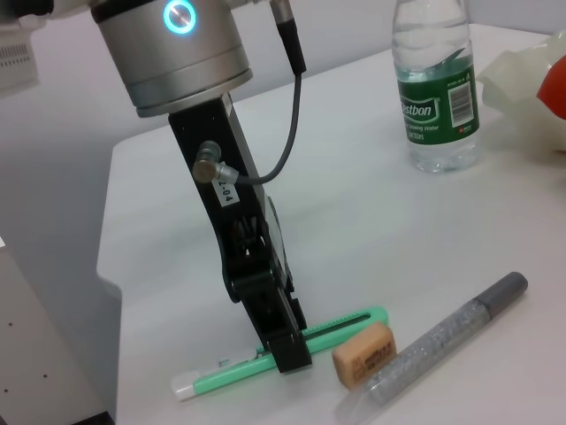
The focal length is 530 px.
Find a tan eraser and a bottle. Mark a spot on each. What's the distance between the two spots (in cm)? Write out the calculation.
Tan eraser: pixel (364, 353), depth ≈ 26.8 cm
Bottle: pixel (436, 83), depth ≈ 41.5 cm
Offset across the image ≈ 18.6 cm
Depth offset = 41.5 − 26.8 = 14.7 cm
Straight-line distance = √(offset across the image² + depth offset²) = √(18.6² + 14.7²) = 23.7 cm
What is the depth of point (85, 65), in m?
0.790
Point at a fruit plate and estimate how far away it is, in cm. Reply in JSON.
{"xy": [523, 76], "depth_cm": 49.6}
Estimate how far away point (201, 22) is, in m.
0.225
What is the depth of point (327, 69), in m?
0.881
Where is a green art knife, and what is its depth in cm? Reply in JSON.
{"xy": [329, 339], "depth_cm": 30.6}
